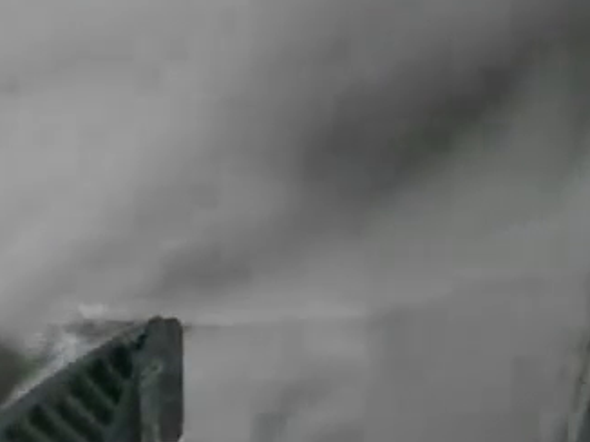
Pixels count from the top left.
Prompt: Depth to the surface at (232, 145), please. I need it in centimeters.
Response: 15.6 cm

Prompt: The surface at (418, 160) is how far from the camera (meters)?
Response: 0.158 m

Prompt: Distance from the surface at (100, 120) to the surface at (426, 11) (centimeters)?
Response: 6.3 cm

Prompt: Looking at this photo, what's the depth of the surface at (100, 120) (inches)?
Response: 6.0 in

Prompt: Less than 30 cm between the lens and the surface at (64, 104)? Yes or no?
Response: yes

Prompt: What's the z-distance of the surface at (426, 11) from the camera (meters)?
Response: 0.147 m

